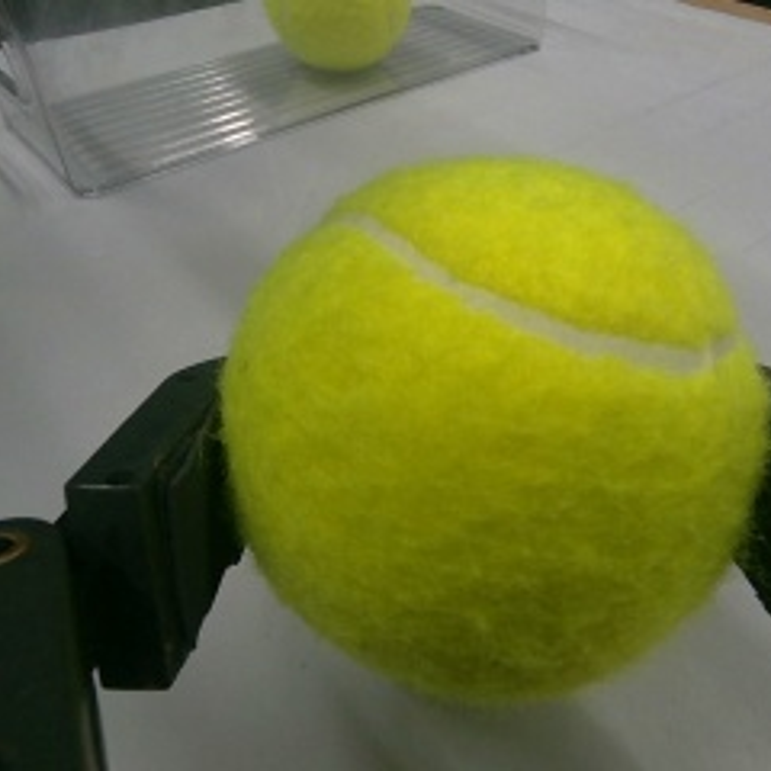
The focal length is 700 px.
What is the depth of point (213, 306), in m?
0.20
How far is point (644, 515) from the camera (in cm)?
6.9
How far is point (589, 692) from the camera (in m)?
0.12
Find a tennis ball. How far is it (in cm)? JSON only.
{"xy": [348, 40], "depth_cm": 30.5}
